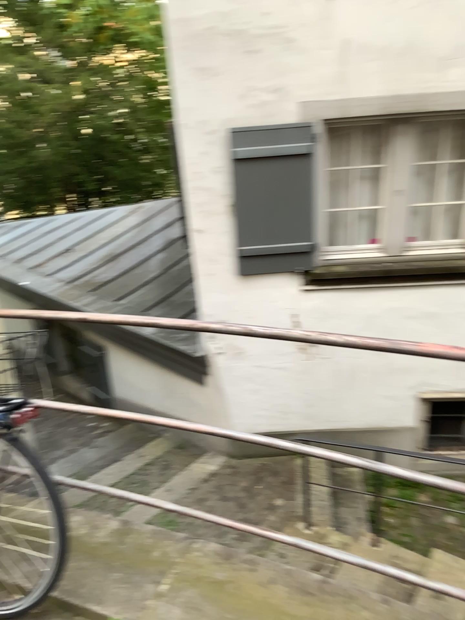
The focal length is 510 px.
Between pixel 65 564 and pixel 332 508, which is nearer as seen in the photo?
pixel 65 564

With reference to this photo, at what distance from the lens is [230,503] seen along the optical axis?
4441mm

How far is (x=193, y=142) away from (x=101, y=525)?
9.76 feet

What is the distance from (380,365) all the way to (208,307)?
1635 millimetres

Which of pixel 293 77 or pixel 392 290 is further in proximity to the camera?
pixel 392 290

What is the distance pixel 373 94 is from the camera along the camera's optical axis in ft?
12.8

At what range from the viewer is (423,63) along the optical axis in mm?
3836

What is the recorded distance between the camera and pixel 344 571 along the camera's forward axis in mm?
1583

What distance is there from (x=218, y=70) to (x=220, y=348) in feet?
7.79

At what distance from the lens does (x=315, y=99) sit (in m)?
3.94

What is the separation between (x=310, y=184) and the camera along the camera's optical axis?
4145mm

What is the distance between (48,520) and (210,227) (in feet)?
9.08

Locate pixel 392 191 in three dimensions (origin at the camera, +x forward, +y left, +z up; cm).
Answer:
(437, -135, 99)

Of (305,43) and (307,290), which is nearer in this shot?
(305,43)

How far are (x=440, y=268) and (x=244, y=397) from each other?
2.13 metres

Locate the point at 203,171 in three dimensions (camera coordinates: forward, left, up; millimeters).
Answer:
(4129, 241, 1095)

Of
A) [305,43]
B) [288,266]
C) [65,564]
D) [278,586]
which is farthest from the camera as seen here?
[288,266]

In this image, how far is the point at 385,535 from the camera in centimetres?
383

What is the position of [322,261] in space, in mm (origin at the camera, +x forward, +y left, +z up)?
(4488, -775, 407)

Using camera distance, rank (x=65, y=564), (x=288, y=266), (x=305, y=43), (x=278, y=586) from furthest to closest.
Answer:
1. (x=288, y=266)
2. (x=305, y=43)
3. (x=65, y=564)
4. (x=278, y=586)

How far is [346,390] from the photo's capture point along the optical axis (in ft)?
15.8

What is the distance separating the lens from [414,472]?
116 centimetres

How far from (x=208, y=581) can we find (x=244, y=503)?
2866 mm
